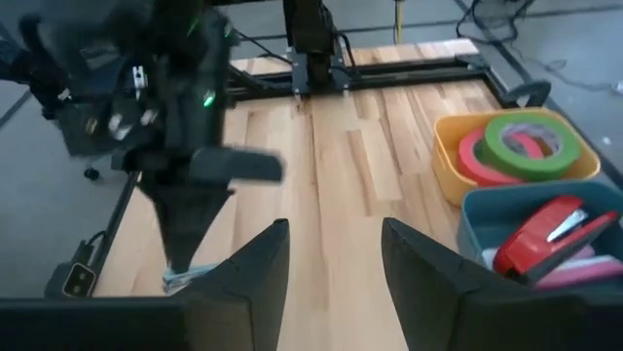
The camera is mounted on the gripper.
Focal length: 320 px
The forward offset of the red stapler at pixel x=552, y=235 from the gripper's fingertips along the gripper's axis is 23.1 cm.
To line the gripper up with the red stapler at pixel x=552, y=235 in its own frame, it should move 28.0 cm right and 14.0 cm down.
